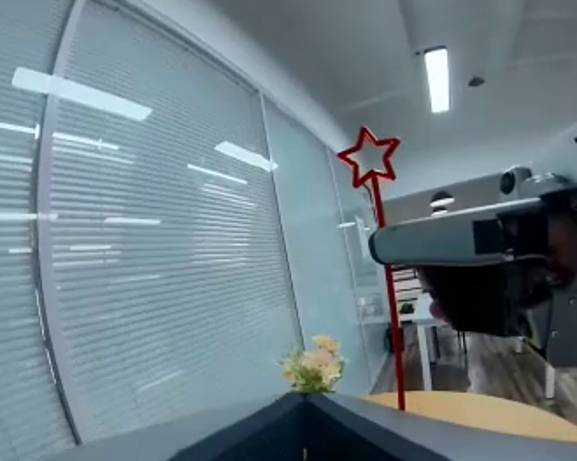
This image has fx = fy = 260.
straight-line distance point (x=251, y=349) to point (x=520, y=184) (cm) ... 103.0
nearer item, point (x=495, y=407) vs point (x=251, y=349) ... point (x=495, y=407)
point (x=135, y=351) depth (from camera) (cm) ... 61.8
